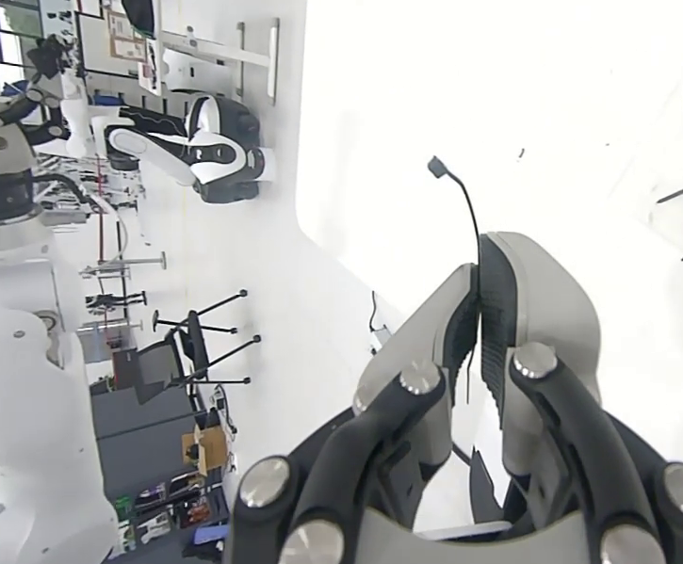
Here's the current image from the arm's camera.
1. Which would the camera see as farther away: pixel (610, 530) or pixel (113, 403)?
Looking at pixel (610, 530) and pixel (113, 403), the one further back is pixel (113, 403).
2. Which would the camera see as farther away: pixel (350, 162) or pixel (495, 157)?
Looking at pixel (350, 162) and pixel (495, 157), the one further back is pixel (350, 162).
3. Which would the camera see as farther away: pixel (406, 136) or pixel (123, 481)?
Looking at pixel (406, 136) and pixel (123, 481), the one further back is pixel (123, 481).
4. Using depth, how far is pixel (123, 481) from pixel (406, 136)? Roughly is fine.
Straight-line distance, pixel (123, 481) to pixel (406, 136): 494 centimeters.
